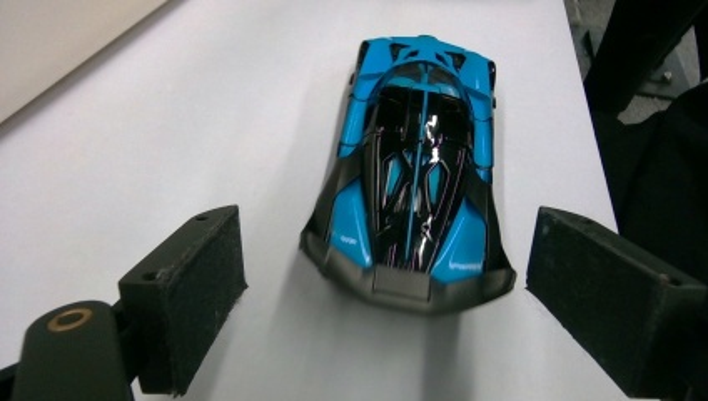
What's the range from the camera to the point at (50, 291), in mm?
138 mm

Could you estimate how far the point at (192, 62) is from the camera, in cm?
20.1 cm

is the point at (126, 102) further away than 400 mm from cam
no

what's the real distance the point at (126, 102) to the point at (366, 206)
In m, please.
0.144 m

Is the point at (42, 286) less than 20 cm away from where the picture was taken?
yes

